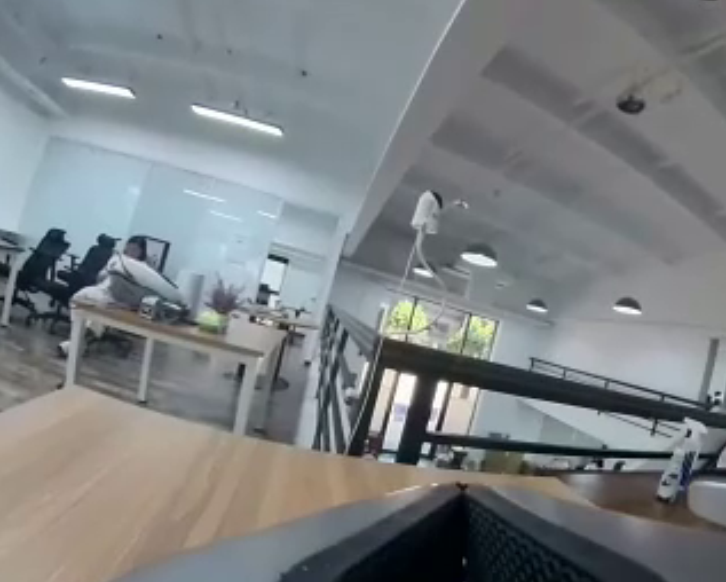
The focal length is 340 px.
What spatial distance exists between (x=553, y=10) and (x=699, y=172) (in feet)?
8.73

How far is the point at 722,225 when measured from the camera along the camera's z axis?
3189mm

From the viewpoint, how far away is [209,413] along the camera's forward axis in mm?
2656

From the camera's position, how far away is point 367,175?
5547mm

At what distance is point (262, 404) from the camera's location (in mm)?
3123

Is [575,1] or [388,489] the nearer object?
[388,489]

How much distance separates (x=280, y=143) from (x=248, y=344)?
14.830 feet

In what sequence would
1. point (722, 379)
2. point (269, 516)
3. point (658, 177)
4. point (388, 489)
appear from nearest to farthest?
1. point (269, 516)
2. point (388, 489)
3. point (658, 177)
4. point (722, 379)

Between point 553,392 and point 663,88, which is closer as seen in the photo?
point 553,392

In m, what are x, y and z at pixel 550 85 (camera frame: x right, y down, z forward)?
(1.697, -2.073, 2.780)

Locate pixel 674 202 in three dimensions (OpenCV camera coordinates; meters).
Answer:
(4.043, -1.311, 3.343)

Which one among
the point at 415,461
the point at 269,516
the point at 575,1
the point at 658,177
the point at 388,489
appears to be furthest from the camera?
the point at 658,177

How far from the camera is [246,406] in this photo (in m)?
1.61

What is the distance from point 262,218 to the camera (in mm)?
5311

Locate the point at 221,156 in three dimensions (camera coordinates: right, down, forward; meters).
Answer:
(-2.215, -2.017, 5.260)

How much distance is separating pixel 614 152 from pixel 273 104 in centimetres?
459.0

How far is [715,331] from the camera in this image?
141.27 inches

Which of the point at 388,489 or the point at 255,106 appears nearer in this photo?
the point at 388,489

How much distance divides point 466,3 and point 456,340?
531.4 cm

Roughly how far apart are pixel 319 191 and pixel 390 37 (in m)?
2.73

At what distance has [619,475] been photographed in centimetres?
83.5

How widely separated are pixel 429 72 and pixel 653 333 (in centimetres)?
591.5

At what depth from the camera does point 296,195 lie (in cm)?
544.6
